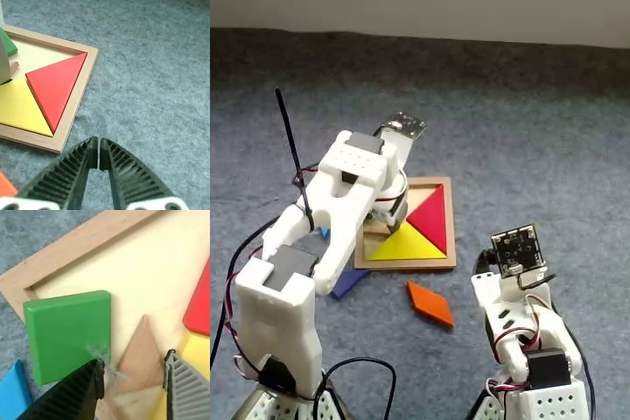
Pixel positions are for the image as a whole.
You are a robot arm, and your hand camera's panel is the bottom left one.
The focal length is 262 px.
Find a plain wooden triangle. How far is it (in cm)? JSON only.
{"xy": [139, 352], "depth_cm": 12.3}
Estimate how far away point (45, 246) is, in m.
0.111
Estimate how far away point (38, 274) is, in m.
0.107
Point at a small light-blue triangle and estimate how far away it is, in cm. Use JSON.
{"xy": [8, 396], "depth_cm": 13.4}
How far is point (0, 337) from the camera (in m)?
0.129
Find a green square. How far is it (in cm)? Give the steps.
Location: (68, 334)
Endpoints: (29, 344), (110, 332)
Size in the image = √((110 − 29)² + (344 − 332)²) = 82 px
Actual size ≈ 3.5 cm
Distance from the camera = focal length × actual size ÷ size in the image = 262 × 3.5 ÷ 82 = 11.2 cm
